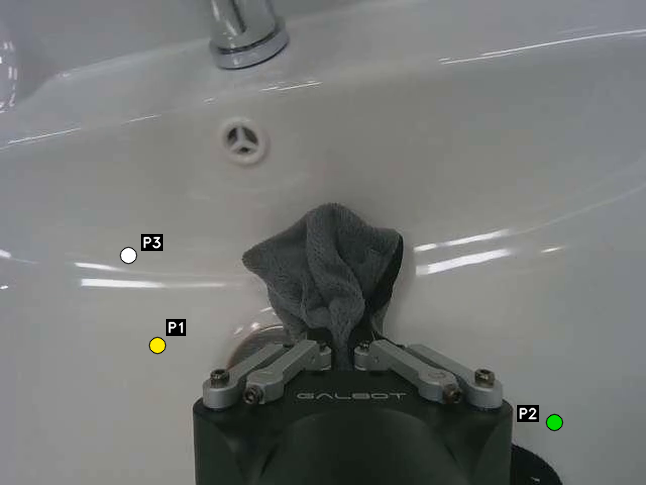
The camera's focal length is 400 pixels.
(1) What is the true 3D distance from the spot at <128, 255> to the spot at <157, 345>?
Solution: 7.0 centimetres
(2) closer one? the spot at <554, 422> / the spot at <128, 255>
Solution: The spot at <554, 422>
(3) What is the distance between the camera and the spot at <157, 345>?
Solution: 27.0 centimetres
